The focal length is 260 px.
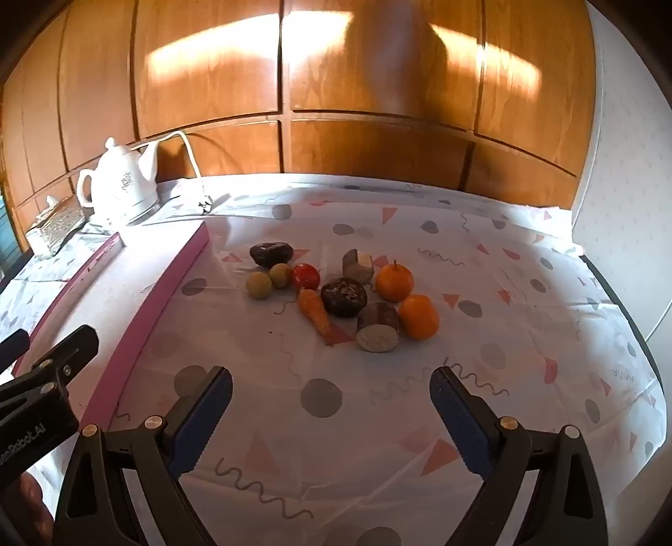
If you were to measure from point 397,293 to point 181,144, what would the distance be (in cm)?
55.4

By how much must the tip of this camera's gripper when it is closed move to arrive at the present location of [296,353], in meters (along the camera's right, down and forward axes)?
(-0.029, 0.013, 0.076)

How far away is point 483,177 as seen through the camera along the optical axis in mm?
456

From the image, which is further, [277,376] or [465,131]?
[465,131]

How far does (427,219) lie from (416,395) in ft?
0.96

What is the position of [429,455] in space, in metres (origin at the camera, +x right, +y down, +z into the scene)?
(0.067, 0.110, 0.141)

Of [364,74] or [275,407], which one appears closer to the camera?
[275,407]

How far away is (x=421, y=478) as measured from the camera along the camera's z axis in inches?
5.07

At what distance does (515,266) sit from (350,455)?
35.8 cm

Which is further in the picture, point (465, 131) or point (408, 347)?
point (465, 131)

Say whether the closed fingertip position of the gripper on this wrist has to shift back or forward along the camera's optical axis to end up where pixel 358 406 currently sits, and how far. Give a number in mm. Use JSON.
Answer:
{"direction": "forward", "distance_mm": 43}

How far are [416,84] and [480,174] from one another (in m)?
0.24

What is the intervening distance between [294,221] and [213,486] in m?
0.34

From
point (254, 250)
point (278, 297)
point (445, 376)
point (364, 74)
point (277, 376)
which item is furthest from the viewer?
point (364, 74)

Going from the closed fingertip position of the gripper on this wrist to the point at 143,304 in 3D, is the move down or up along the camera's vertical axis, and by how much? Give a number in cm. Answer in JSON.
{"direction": "up", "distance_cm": 2.6}

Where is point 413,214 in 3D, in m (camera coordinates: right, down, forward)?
(0.129, -0.123, 0.376)

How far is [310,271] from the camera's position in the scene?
0.843ft

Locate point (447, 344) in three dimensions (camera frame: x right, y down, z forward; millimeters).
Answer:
(107, 47, 217)

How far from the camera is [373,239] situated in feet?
1.15

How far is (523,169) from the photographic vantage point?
0.42 meters

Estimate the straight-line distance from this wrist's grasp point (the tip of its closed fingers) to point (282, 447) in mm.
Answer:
73

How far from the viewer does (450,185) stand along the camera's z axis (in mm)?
483

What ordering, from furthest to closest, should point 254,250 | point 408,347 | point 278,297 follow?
point 254,250 → point 278,297 → point 408,347

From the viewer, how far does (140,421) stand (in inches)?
5.51

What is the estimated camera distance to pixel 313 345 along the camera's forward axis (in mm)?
214

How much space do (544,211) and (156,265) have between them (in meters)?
0.74

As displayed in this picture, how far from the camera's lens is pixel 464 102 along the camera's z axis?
0.36m
